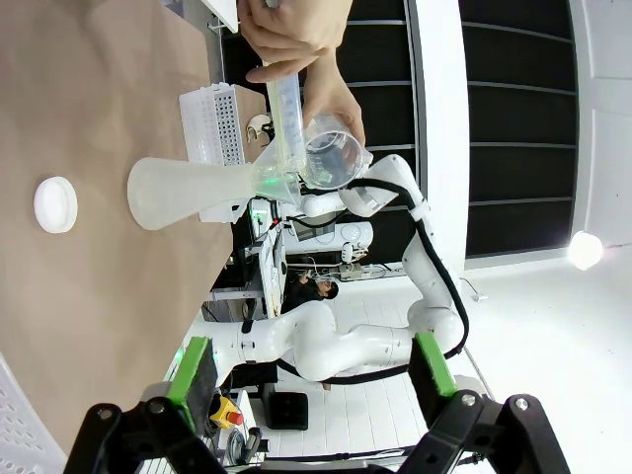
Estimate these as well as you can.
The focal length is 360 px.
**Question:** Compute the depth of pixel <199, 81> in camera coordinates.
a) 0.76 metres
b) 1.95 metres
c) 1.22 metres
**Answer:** a)

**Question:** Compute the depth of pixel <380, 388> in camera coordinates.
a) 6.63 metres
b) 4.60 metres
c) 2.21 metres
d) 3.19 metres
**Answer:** d)

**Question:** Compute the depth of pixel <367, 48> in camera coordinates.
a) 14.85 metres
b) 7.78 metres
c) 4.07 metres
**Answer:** c)

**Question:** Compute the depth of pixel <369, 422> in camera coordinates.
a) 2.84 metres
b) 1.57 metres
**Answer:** a)

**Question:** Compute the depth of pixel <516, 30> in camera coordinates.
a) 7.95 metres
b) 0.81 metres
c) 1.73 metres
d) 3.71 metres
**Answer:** d)

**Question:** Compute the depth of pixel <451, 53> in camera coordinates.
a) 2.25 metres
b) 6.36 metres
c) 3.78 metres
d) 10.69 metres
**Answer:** c)

